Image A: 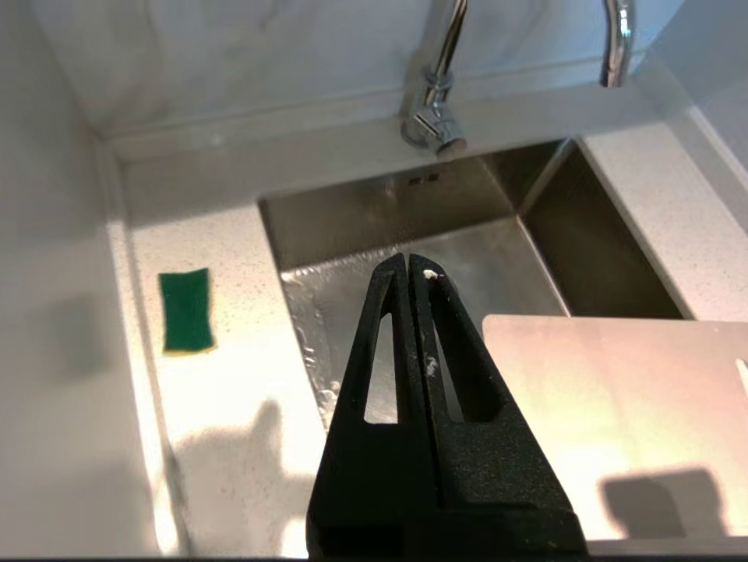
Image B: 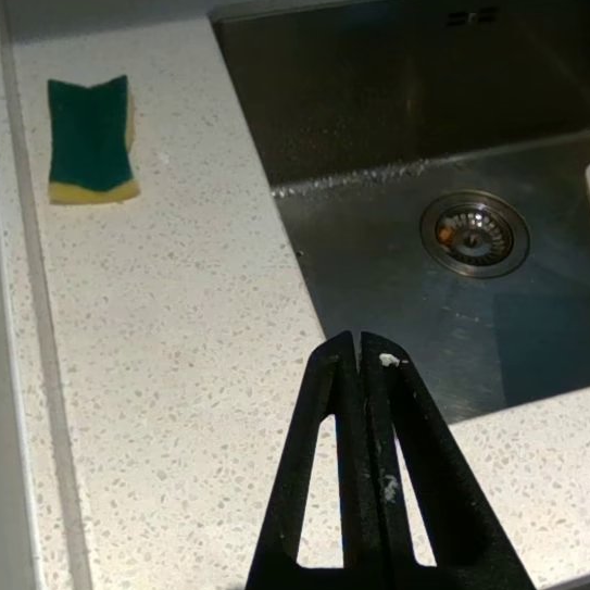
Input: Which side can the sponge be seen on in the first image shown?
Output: left
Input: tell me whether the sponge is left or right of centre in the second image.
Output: left
